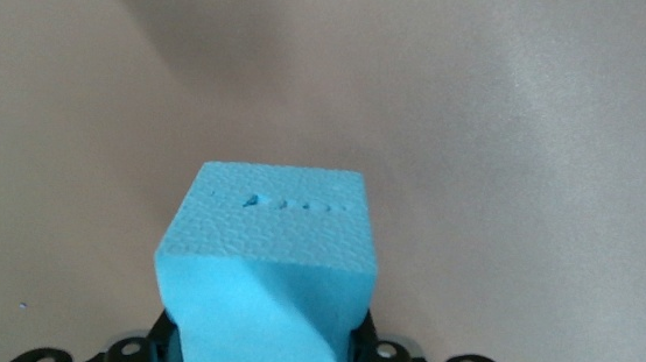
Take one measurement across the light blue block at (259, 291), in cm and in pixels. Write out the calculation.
Real size ≈ 5.7 cm
Edges: (159, 283), (368, 300)
Size in pixels = sqrt((368 - 159)^2 + (300 - 283)^2) = 210 px
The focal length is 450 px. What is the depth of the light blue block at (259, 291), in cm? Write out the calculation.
Distance from the camera = focal length * real size / size in pixels = 450 * 5.7 / 210 = 12.2 cm
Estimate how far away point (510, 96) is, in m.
0.250
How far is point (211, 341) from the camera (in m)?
0.129
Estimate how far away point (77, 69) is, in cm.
28.2
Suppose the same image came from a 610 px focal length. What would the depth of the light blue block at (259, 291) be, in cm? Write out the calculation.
Distance from the camera = focal length * real size / size in pixels = 610 * 5.7 / 210 = 16.6 cm
